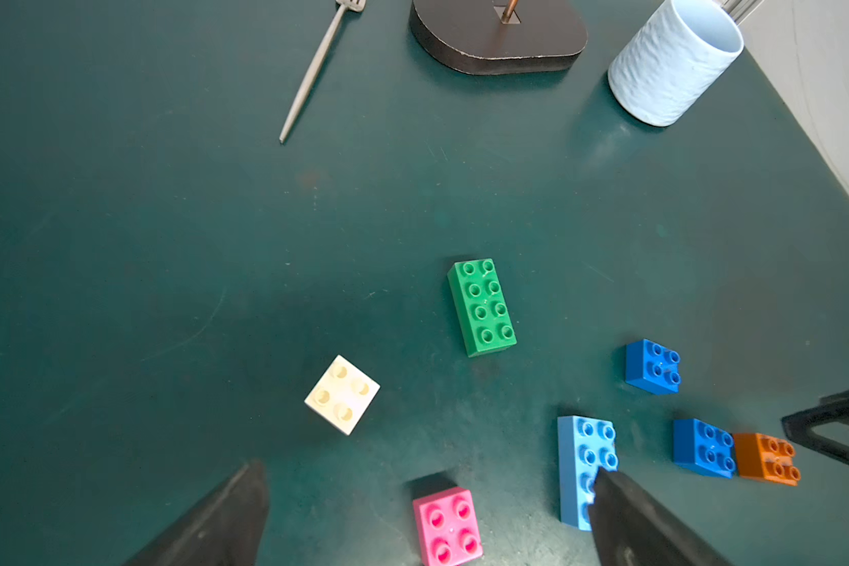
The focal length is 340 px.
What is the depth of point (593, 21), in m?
0.446
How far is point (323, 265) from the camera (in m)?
0.243
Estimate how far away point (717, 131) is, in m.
0.433
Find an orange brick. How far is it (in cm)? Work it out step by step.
Location: (766, 458)
Edges: (763, 481), (769, 436)
Span in pixels = sqrt((769 - 763)^2 + (481 - 436)^2) = 45 px
True span ≈ 3.2 cm
Distance = focal length * true span / span in pixels = 340 * 3.2 / 45 = 24.2 cm
